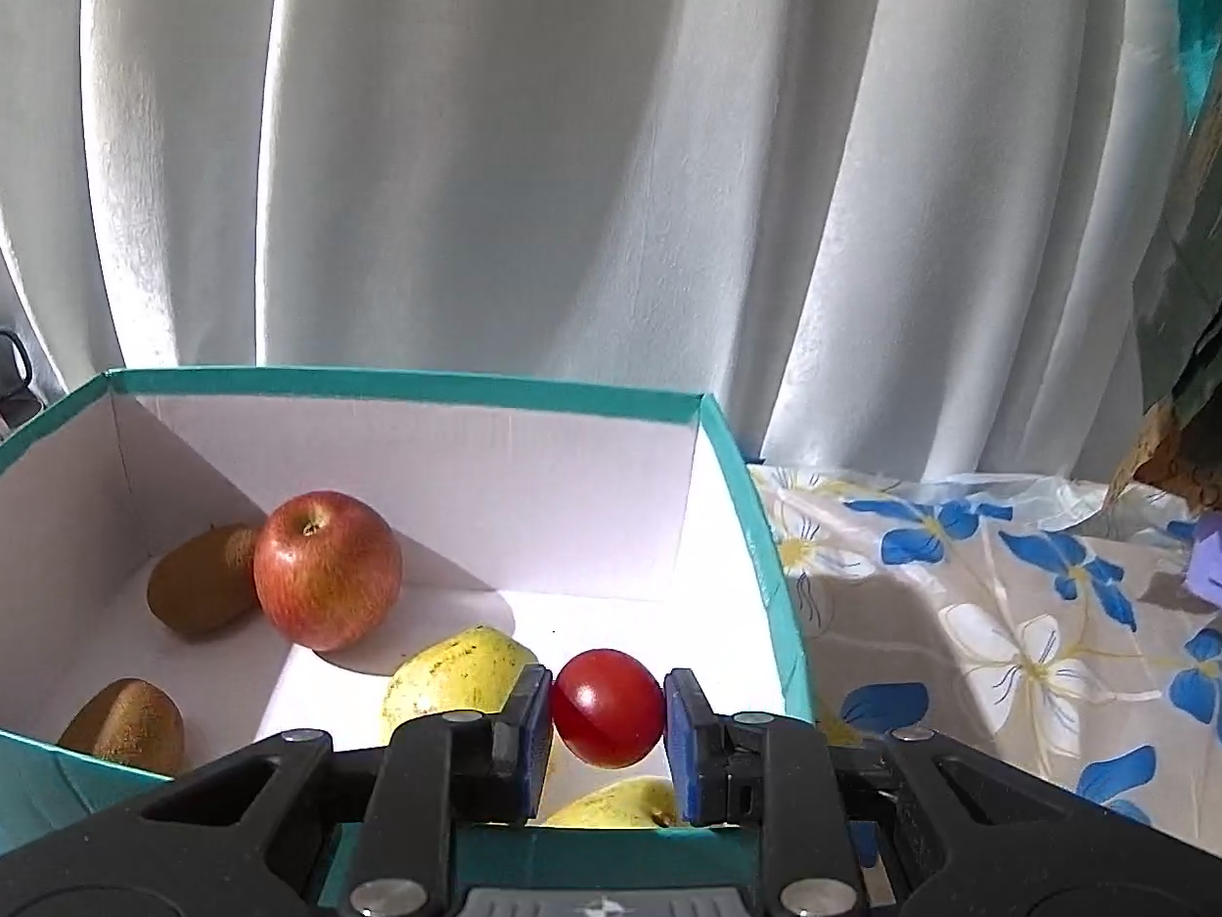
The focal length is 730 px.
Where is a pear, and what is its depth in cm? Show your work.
Pixel: (458, 675)
Edge pixels: (385, 694), (536, 657)
Size in pixels = √((536 − 385)² + (694 − 657)²) = 155 px
True size ≈ 5.1 cm
Distance = focal length × true size ÷ size in pixels = 730 × 5.1 ÷ 155 = 24.0 cm
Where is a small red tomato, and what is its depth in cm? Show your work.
Pixel: (607, 707)
Edge pixels: (607, 649), (607, 769)
Size in pixels = 769 − 649 = 120 px
True size ≈ 2.2 cm
Distance = focal length × true size ÷ size in pixels = 730 × 2.2 ÷ 120 = 13.4 cm
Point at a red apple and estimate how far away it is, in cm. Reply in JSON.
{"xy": [328, 570], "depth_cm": 26.9}
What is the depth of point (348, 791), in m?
0.086
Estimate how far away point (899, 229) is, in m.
0.381
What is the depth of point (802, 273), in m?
0.419
